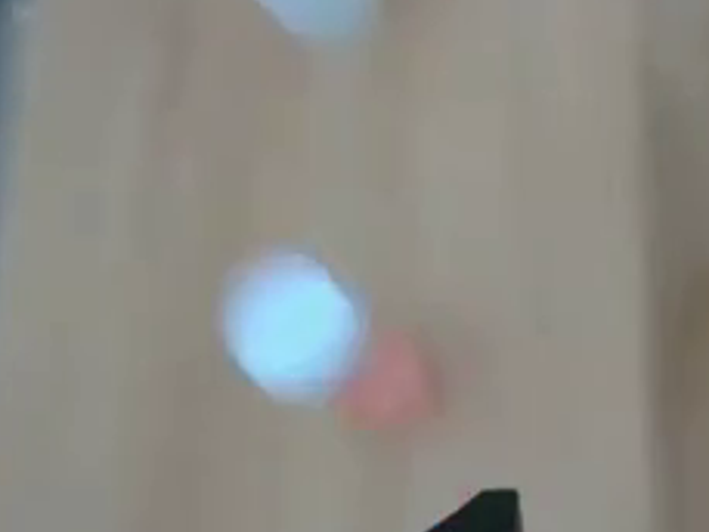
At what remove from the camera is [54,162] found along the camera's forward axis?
335 millimetres

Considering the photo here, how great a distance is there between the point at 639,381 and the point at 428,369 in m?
0.06

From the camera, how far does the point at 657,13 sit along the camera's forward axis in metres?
0.44

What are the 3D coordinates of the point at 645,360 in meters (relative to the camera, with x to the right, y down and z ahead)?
(0.073, 0.023, 0.245)

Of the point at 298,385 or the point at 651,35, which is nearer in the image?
the point at 298,385

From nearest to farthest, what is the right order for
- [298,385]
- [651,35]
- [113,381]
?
[298,385], [113,381], [651,35]

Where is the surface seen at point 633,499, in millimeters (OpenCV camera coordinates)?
(67, 57, 234)

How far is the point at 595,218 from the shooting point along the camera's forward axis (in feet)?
0.86

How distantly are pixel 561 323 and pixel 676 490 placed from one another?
0.494ft

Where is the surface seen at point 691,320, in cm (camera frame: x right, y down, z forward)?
(13.5, 2.1, 38.7)

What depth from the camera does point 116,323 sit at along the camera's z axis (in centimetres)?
30.8

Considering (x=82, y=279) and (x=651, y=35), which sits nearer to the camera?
(x=82, y=279)

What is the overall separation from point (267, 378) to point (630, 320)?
0.306 feet

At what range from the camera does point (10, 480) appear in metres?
0.30

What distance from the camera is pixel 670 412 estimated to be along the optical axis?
0.38 m

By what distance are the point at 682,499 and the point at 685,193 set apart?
128 mm

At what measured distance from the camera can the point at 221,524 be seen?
27.6 centimetres

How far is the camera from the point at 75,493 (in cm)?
29.5

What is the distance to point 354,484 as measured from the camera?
264 mm

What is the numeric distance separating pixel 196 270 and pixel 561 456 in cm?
11.9

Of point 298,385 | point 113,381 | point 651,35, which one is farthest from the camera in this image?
point 651,35

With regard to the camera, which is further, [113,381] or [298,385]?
[113,381]

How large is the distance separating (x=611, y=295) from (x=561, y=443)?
4.1 centimetres
